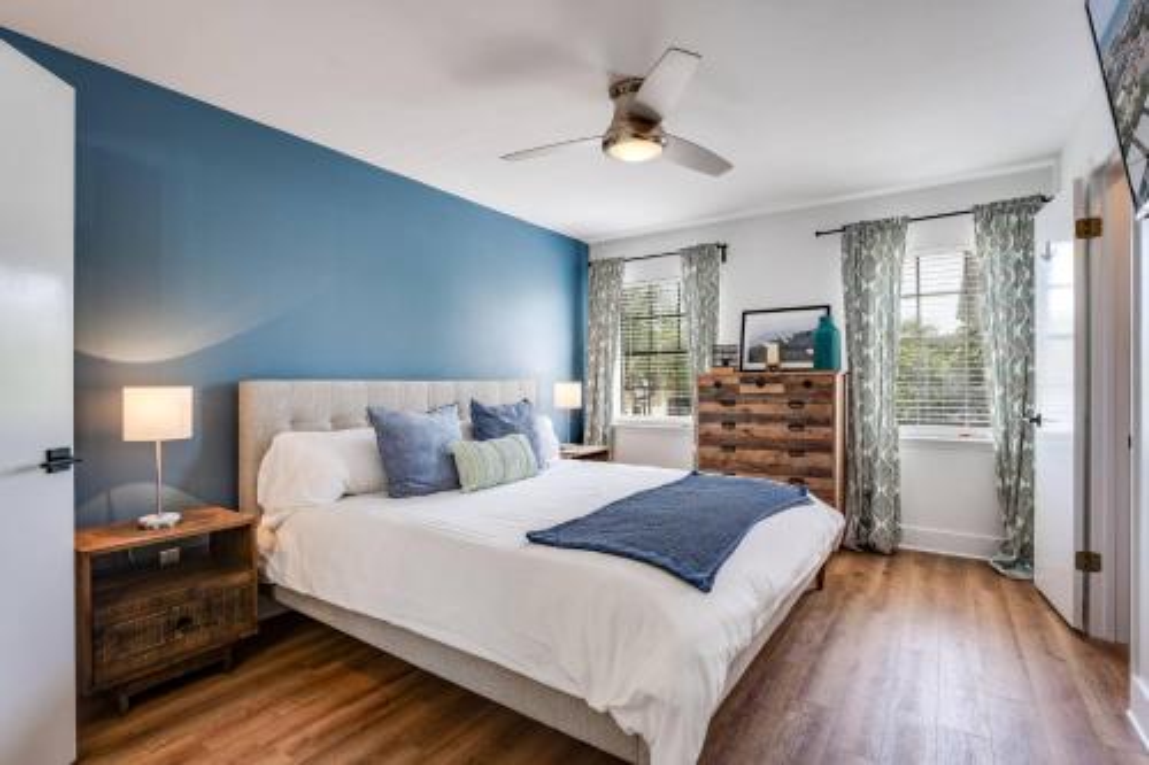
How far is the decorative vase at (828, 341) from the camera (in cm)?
423.4
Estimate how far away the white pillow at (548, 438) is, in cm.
394.7
